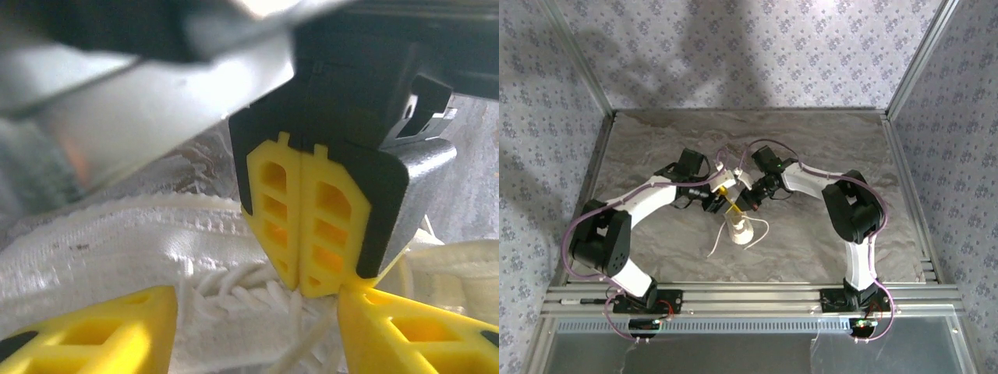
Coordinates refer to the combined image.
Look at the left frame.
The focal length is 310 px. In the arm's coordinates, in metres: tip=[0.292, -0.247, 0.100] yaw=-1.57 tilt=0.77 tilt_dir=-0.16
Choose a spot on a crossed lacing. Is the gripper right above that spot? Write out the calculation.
Crossed lacing: pixel (233, 292)
Spot straight below the gripper: (245, 298)
Offset right in the image: about -0.005 m
Offset up in the image: about 0.003 m
Image right, in the arm's axes = (cos(yaw), sin(yaw)) = (cos(-1.57), sin(-1.57)) = (0.001, -1.000)
Image up, in the arm's axes = (-sin(yaw), cos(yaw)) = (1.000, 0.001)
Move = offset right * image right + offset up * image up = -0.005 * (0.001, -1.000) + 0.003 * (1.000, 0.001) = (0.003, 0.005) m
New position = tip + move = (0.292, -0.247) + (0.003, 0.005) = (0.295, -0.242) m
Distance to move = sqrt(0.003^2 + 0.005^2) = 0.006 m
Lined up (within 0.02 m)? 0.006 < 0.02, so yes
